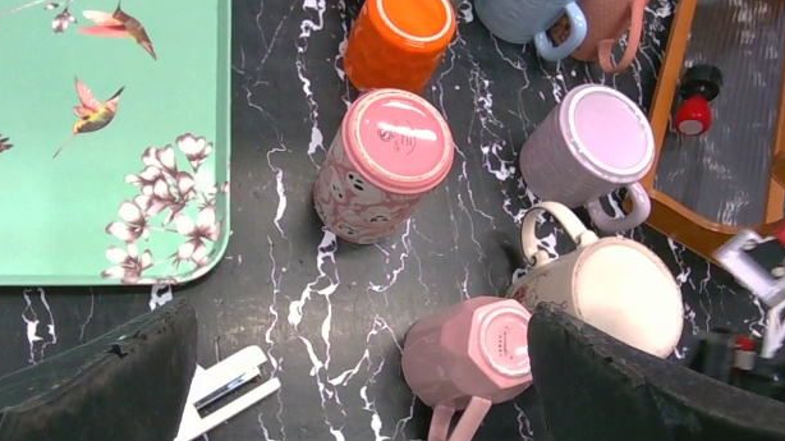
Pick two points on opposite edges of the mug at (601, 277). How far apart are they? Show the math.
Real size ~ 14.0 cm
Opposite edges: (523, 248), (682, 308)
Apparent size = sqrt((682 - 523)**2 + (308 - 248)**2) = 170 px
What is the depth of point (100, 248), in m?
0.424
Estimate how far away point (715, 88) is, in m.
0.610
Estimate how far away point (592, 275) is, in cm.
41.5
